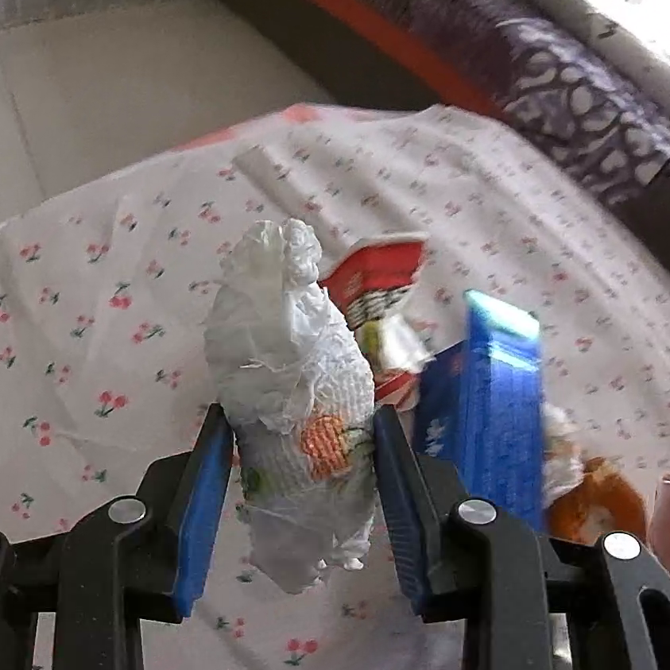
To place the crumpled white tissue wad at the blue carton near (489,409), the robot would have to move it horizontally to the right in the image.
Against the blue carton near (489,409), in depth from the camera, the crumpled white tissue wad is closer.
